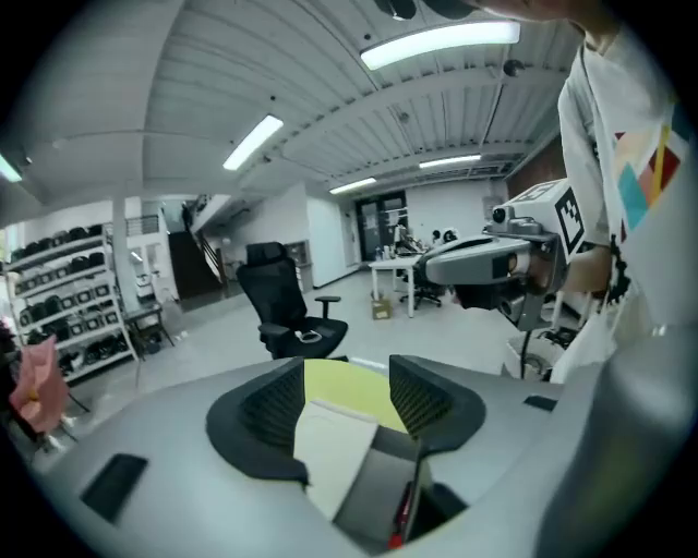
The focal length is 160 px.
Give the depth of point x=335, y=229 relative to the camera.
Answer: The camera is 4.734m from point x=335, y=229.
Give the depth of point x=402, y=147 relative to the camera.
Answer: The camera is 2.601m from point x=402, y=147.
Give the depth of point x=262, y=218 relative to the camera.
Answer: The camera is 4.448m from point x=262, y=218.
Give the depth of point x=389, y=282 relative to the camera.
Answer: The camera is 3.806m from point x=389, y=282.
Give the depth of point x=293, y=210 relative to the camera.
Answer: The camera is 3.875m from point x=293, y=210.
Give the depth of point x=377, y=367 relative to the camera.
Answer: The camera is 1.339m from point x=377, y=367.
